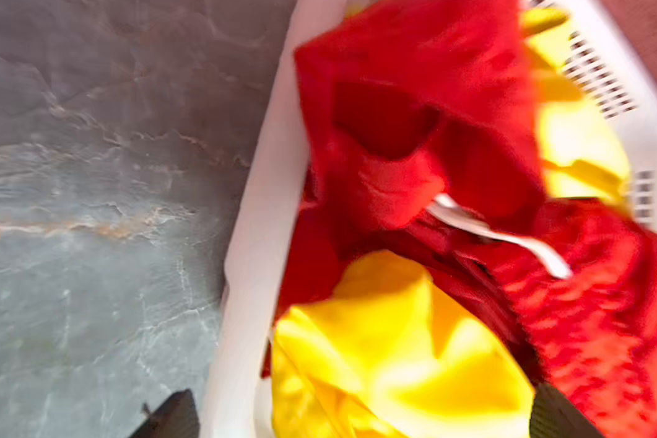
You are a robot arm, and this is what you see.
Distance to the camera of the white basket at (262, 217), compared with the pale drawstring at (501, 238): closer.
The correct sideways move for the gripper to avoid the white basket at (262, 217) is to the right.
Toward the yellow shorts at (391, 357), the pale drawstring at (501, 238) must move in the image in this vertical direction: down.
The horizontal direction the yellow shorts at (391, 357) must move in the image to reach the pale drawstring at (501, 238) is right.
